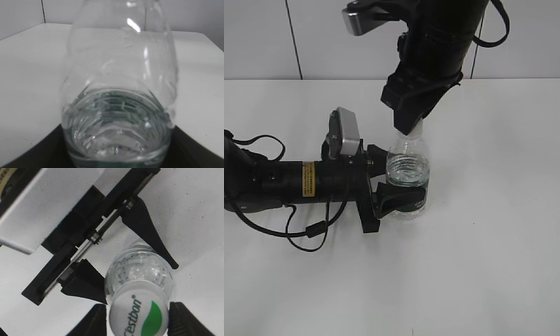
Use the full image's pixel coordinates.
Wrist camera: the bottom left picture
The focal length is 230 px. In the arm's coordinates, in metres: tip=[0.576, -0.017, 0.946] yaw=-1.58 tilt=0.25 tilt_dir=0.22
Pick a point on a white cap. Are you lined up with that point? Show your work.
White cap: pixel (138, 320)
Going straight down, the gripper lands at: (137, 320)
Gap right in the picture ≈ 0.000 m
Gap up in the picture ≈ 0.004 m
Picture right, in the arm's axes = (cos(yaw), sin(yaw)) = (cos(-1.58), sin(-1.58)) = (-0.009, -1.000)
Picture up, in the arm's axes = (-sin(yaw), cos(yaw)) = (1.000, -0.009)
Move = gap right × picture right + gap up × picture up = 0.000 × (-0.009, -1.000) + 0.004 × (1.000, -0.009) = (0.004, 0.000) m
Target = tip + move = (0.576, -0.017) + (0.004, 0.000) = (0.580, -0.017) m
Length of the move = √(0.004² + 0.000²) = 0.004 m
Lined up (within 0.02 m)? 0.004 < 0.02, so yes
